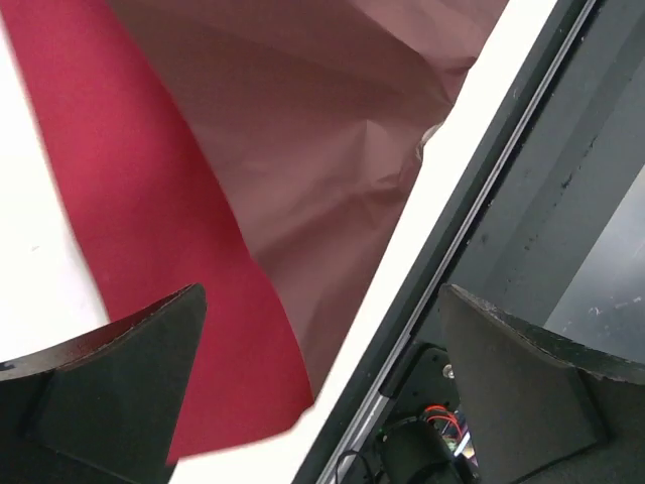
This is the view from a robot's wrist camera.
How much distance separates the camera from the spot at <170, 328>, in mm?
117 mm
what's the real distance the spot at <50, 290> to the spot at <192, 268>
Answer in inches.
3.9 in
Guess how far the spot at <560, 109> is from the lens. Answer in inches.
13.0 in
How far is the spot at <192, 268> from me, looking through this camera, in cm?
29.6 cm
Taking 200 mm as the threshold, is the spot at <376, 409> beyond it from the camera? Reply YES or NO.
YES
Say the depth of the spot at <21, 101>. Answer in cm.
24.3 cm
